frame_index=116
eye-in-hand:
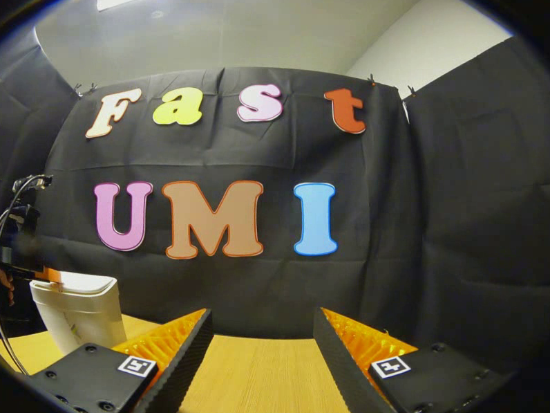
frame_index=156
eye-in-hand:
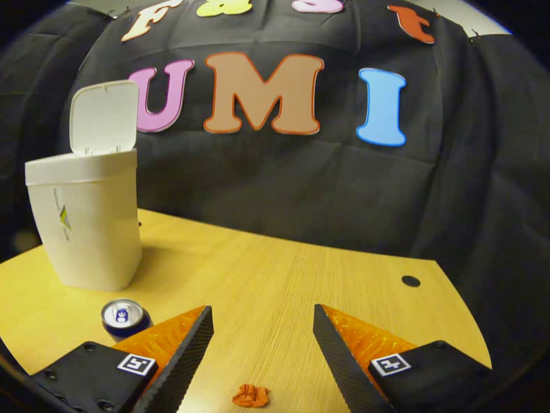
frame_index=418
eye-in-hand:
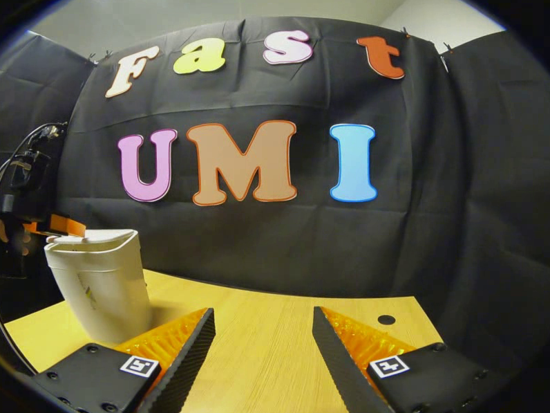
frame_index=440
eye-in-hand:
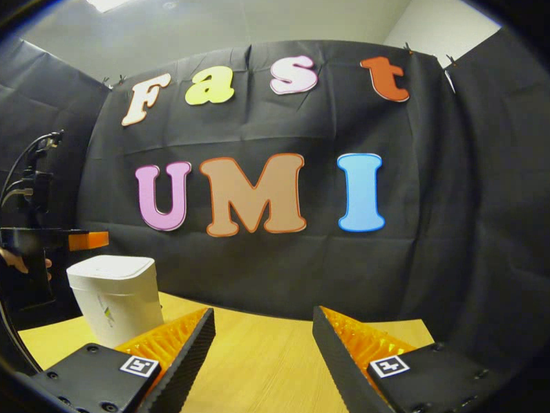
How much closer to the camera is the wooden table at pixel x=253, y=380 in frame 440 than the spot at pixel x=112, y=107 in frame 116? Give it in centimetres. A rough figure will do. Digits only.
56
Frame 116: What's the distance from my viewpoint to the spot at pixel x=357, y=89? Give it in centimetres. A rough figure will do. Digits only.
100
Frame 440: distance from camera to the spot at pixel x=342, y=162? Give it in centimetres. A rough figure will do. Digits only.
74
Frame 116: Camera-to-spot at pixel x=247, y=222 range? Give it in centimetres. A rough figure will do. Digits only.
79
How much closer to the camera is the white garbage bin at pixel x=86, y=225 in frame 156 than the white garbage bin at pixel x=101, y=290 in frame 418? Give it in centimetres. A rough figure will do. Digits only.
4
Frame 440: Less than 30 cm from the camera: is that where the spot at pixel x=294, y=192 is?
No.
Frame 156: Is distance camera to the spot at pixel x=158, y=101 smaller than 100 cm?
Yes.
